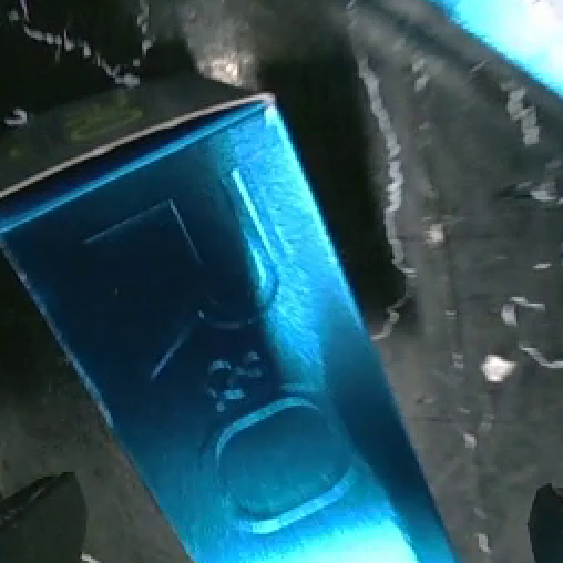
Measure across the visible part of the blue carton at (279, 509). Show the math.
True size ~ 3.8 cm
Endpoints: (187, 548), (412, 454)
Apparent size = sqrt((412 - 187)**2 + (548 - 454)**2) = 244 px
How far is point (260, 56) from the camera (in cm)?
15.5
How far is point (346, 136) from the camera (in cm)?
16.5
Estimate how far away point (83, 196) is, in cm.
10.7
